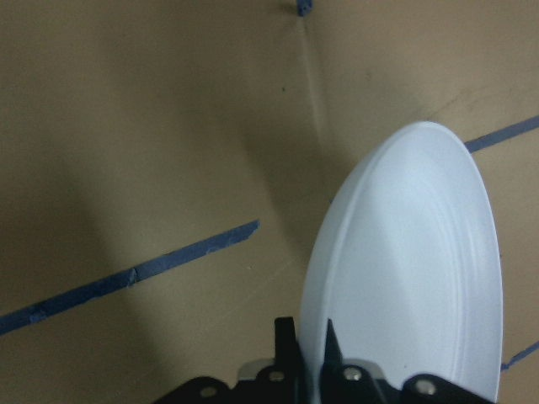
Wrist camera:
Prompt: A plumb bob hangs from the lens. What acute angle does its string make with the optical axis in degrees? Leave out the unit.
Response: 26

